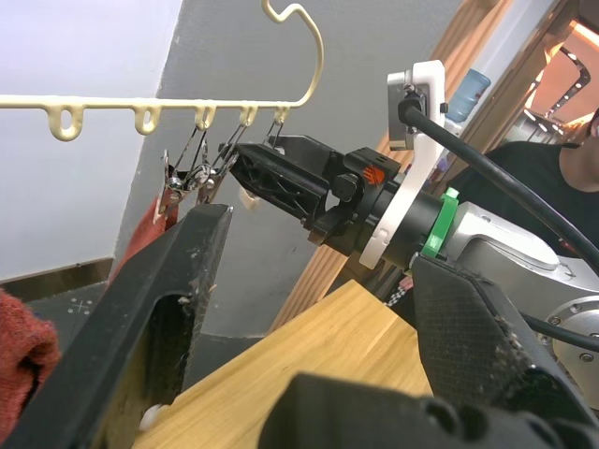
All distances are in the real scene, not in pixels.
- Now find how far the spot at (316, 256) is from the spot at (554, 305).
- 39.4 cm.
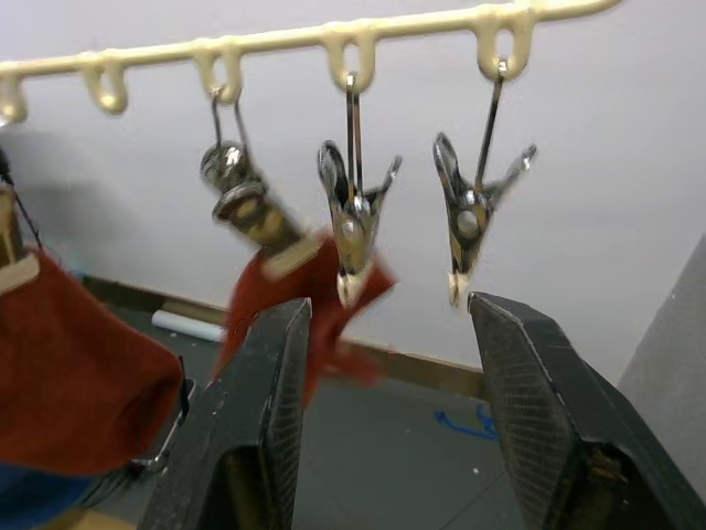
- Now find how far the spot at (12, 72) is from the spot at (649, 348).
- 100.2 cm.
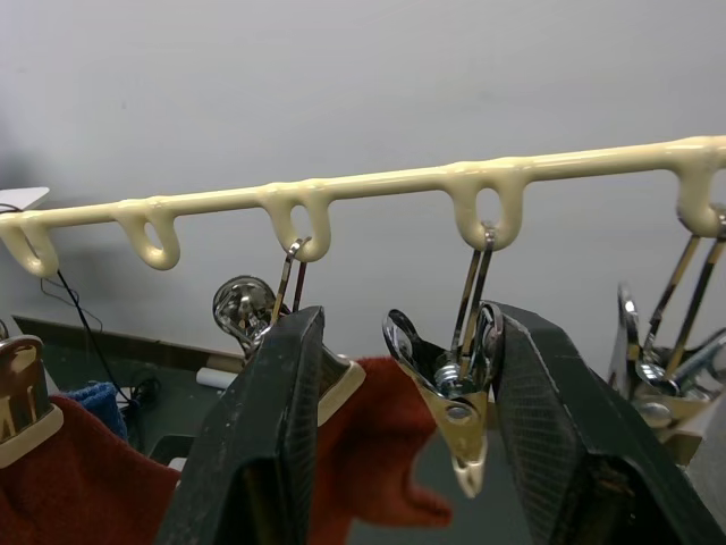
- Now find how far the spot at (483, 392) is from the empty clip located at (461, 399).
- 0.6 cm.
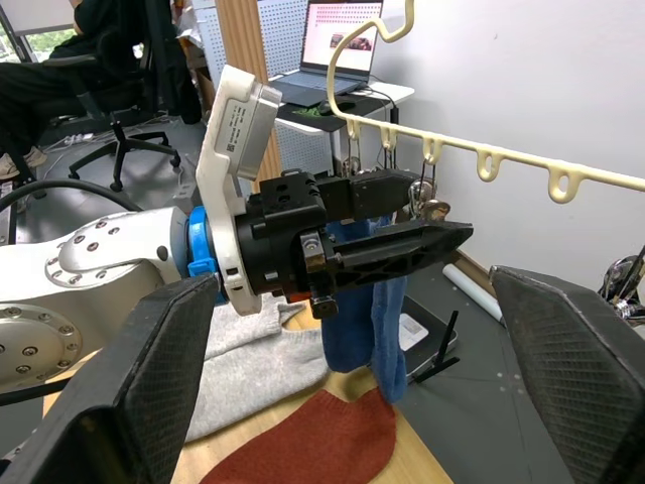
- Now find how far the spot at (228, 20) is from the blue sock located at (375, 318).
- 38.3 cm.
